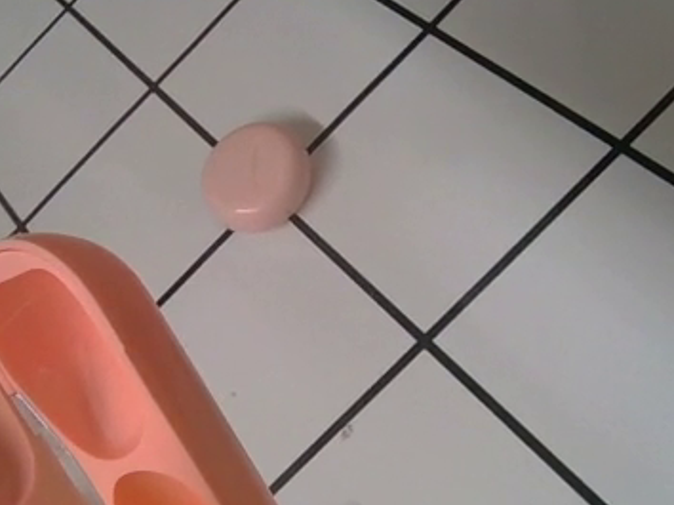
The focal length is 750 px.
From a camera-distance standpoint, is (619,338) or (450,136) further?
(450,136)

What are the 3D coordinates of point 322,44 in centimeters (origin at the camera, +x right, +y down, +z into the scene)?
(-0.8, -9.6, 35.6)

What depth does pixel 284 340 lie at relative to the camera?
30.2 cm

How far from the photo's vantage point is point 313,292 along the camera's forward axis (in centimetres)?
30.7

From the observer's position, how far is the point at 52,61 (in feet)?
1.376

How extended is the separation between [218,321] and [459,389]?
106 mm

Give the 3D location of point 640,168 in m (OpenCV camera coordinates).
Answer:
(0.107, -0.029, 0.284)

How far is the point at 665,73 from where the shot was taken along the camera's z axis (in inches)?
11.61

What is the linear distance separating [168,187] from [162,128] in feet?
0.116

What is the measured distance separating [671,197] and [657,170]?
0.038 feet

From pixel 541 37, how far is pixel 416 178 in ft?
0.248

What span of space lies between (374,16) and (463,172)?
0.095m

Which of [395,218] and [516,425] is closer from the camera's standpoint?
[516,425]

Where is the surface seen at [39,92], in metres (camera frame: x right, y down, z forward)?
(-0.168, -0.091, 0.413)

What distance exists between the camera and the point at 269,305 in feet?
1.020

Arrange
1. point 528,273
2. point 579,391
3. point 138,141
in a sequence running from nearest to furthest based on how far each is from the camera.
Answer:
point 579,391 < point 528,273 < point 138,141

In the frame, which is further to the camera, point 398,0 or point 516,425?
point 398,0

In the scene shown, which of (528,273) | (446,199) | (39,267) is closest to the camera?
(39,267)

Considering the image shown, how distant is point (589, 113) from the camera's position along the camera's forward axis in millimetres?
299

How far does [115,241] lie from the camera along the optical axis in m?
0.352

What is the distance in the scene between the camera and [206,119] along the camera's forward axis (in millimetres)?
363

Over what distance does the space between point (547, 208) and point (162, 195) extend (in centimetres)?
17.3

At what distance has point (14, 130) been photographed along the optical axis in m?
0.409
